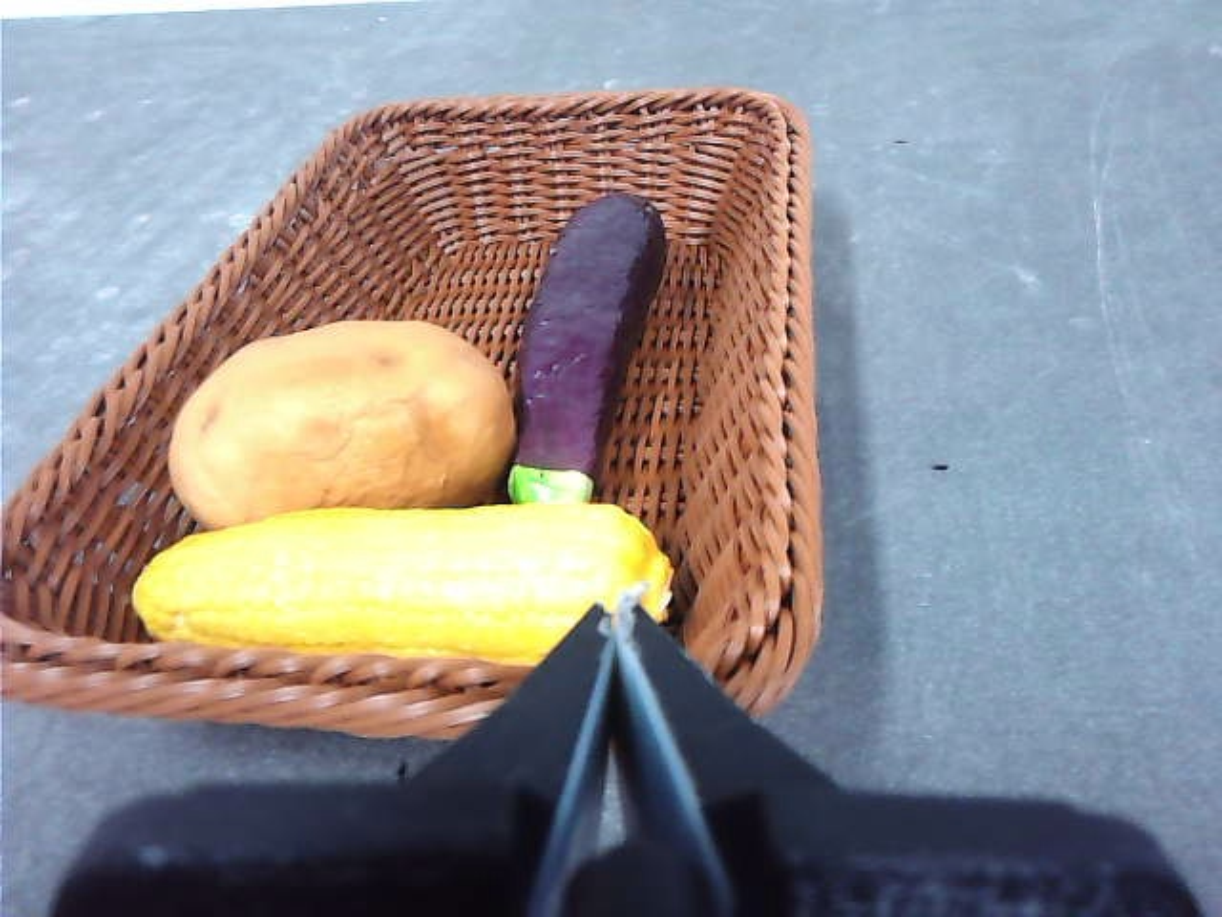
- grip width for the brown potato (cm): 5.1
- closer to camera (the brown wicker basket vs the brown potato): brown potato
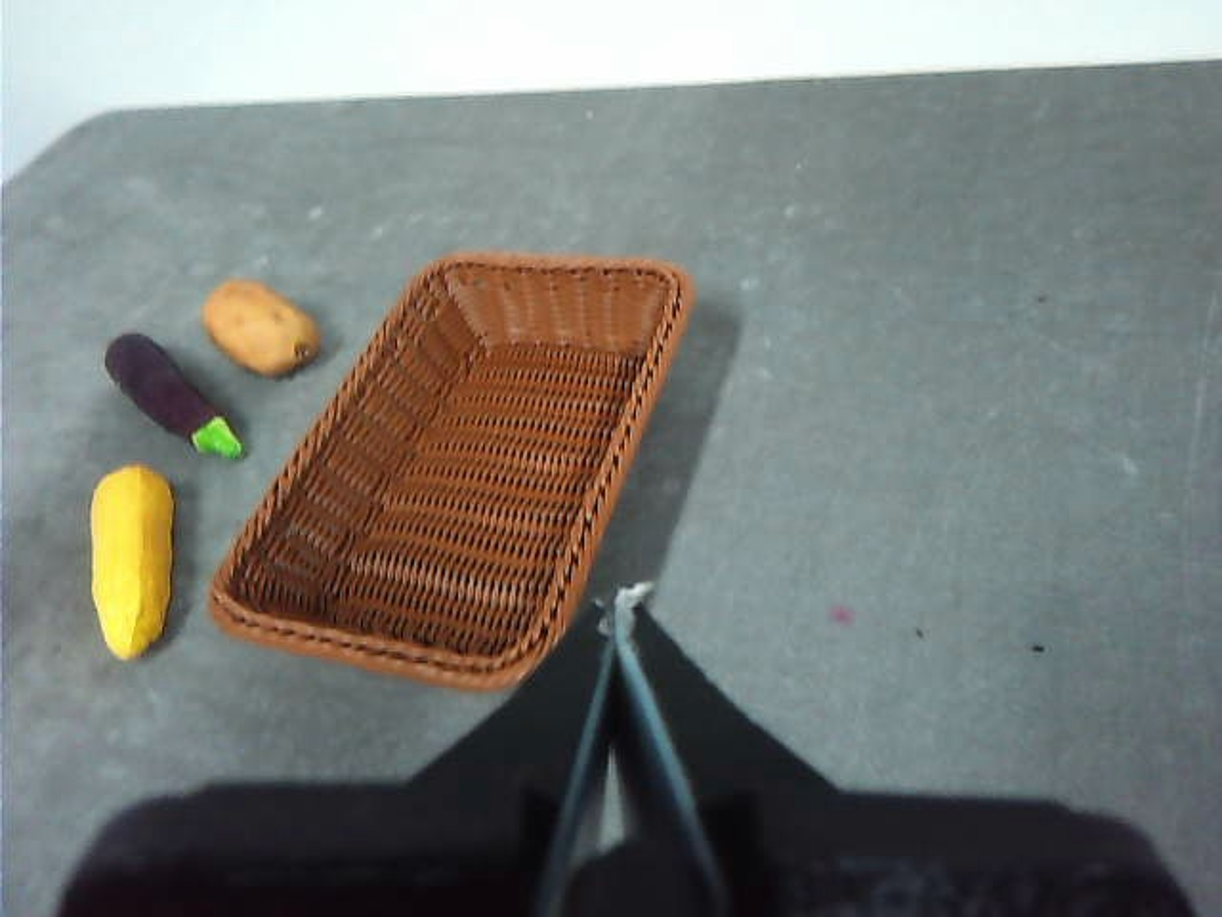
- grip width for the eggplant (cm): 3.3
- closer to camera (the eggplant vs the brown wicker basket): brown wicker basket
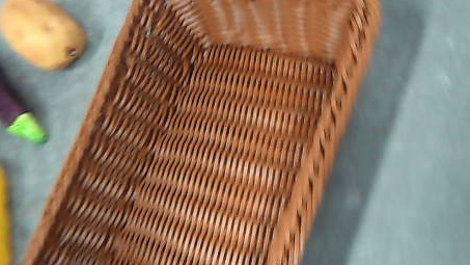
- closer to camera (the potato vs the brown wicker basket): brown wicker basket
